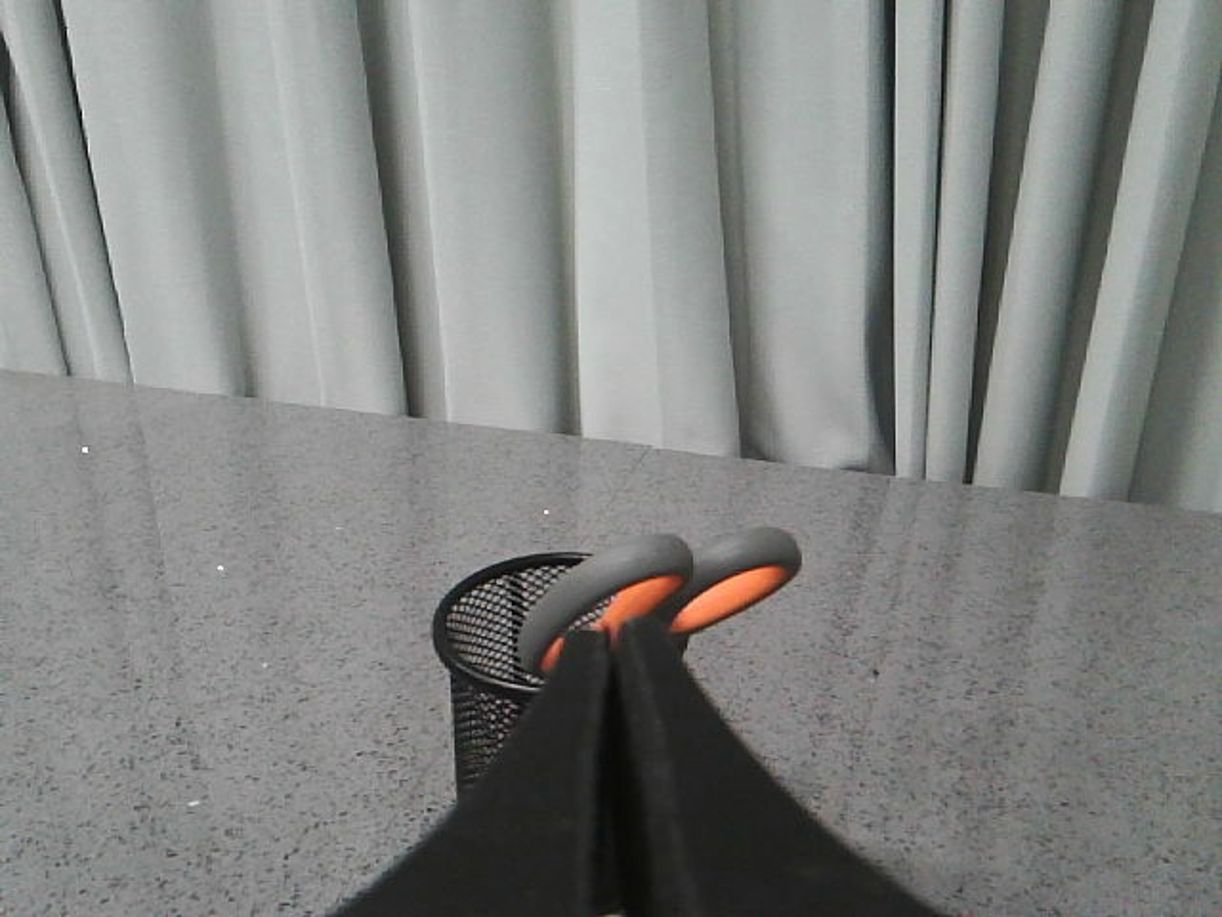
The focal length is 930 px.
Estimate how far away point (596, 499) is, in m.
0.64
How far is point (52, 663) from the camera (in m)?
0.46
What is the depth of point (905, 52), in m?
0.61
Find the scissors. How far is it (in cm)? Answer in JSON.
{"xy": [652, 574], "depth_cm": 22.1}
